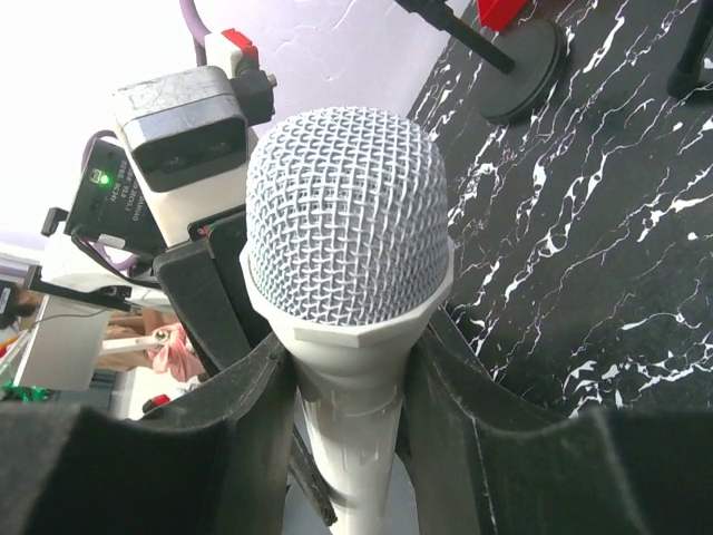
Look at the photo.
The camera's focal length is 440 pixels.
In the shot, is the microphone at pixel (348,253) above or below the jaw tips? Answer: above
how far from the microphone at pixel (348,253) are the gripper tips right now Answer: 75 mm
